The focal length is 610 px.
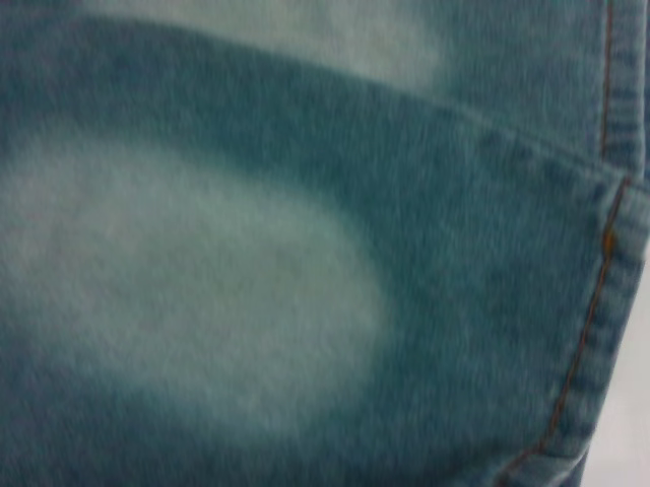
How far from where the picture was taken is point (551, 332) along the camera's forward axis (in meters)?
0.235

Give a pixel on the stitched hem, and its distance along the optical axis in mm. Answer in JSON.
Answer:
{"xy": [600, 305], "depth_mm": 236}

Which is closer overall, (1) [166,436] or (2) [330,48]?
(1) [166,436]

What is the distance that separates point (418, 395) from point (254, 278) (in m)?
0.078

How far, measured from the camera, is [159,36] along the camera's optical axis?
0.863 feet

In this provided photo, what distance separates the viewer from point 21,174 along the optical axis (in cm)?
25.9

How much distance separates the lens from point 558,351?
23.3cm

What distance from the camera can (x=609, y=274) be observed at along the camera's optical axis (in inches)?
9.40

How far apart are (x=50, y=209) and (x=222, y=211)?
7.2 cm

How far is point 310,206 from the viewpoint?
0.255 m

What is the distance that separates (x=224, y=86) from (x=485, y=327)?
0.474ft

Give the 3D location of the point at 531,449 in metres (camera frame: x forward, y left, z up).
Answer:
(0.223, -0.072, -0.074)

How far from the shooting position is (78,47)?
0.872ft

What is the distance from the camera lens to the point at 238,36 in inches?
11.42

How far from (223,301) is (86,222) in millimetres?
68

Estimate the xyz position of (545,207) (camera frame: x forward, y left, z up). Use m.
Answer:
(0.245, -0.085, 0.015)
